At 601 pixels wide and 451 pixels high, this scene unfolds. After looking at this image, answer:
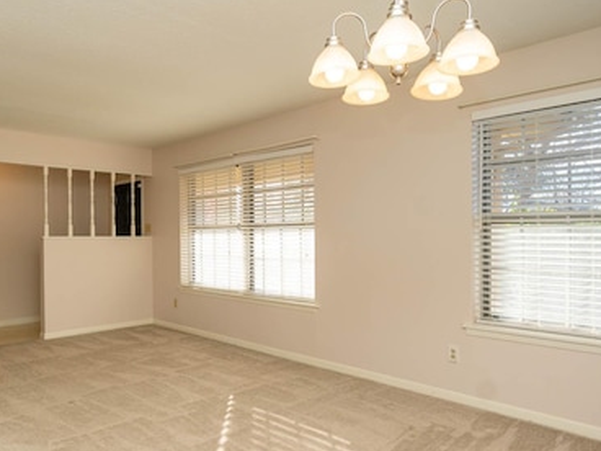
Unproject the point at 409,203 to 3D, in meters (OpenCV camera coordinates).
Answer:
(0.85, -0.17, 3.84)

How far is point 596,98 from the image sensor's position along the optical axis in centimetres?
306

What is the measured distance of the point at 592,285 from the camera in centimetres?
309

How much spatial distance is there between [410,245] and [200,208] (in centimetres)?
300

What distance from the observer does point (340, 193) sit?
431 centimetres

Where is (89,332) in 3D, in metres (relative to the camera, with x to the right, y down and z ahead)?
(-2.76, 1.39, 5.71)

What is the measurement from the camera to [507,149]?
11.2 ft

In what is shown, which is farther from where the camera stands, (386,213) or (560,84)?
(386,213)

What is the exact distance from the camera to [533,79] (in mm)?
3271

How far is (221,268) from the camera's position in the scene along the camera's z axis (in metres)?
5.56

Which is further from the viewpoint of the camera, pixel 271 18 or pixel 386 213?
pixel 386 213

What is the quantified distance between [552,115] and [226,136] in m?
3.36

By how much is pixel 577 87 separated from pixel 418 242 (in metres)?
1.44

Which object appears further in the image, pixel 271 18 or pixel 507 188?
pixel 507 188

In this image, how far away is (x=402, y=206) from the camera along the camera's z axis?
3877 millimetres

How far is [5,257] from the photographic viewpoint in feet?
20.5

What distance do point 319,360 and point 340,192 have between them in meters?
1.63

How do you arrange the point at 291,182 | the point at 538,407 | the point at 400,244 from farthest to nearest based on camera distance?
the point at 291,182
the point at 400,244
the point at 538,407

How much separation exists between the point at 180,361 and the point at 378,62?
384cm

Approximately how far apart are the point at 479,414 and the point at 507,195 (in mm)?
1544

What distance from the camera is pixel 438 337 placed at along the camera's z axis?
3660 millimetres

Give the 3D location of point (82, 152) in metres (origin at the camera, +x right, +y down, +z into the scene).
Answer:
(-2.90, -0.96, 5.87)

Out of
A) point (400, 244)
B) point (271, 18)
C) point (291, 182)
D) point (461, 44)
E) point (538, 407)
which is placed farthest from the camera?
point (291, 182)
